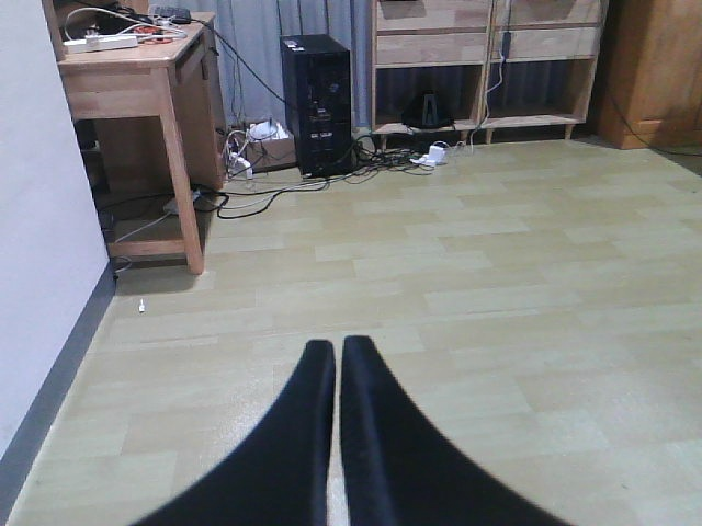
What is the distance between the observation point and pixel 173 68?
169.1 cm

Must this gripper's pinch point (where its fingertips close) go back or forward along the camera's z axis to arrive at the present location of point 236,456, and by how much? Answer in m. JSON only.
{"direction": "back", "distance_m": 0.049}

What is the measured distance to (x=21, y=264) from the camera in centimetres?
122.3

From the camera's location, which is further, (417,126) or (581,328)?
(417,126)

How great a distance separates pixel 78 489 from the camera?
1146mm

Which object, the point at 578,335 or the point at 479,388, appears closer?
the point at 479,388

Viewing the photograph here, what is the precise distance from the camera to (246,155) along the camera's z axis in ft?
8.845

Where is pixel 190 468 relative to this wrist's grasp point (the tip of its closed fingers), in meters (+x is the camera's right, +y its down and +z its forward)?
(-0.326, 0.468, 1.062)

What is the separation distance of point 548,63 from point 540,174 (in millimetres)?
910

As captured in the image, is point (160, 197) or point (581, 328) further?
point (160, 197)

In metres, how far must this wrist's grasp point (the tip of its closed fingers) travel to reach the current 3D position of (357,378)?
0.024

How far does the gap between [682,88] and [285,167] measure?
206.2 cm

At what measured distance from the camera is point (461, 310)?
1664mm

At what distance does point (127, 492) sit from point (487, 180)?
6.605ft

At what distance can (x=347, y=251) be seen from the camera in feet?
6.574

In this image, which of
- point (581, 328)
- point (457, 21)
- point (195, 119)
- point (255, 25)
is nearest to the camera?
point (581, 328)

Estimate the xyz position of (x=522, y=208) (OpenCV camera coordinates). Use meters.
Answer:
(0.765, -0.126, 2.300)

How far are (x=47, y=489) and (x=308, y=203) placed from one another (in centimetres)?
150.6

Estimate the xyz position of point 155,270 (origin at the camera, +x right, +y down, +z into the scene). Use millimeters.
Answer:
(-657, 112, 1925)

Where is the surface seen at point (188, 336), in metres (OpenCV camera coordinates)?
(-0.445, 0.287, 1.584)

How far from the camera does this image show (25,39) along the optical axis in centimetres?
130.9

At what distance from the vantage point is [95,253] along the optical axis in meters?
1.668

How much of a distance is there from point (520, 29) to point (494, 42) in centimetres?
13.8

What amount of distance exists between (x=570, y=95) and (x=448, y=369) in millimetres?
2250

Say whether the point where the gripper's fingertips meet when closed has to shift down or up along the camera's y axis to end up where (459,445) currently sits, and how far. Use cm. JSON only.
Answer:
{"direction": "down", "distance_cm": 43.0}

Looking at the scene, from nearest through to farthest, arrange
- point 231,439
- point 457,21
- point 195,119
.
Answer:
point 231,439
point 195,119
point 457,21

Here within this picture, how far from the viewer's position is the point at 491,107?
125.42 inches
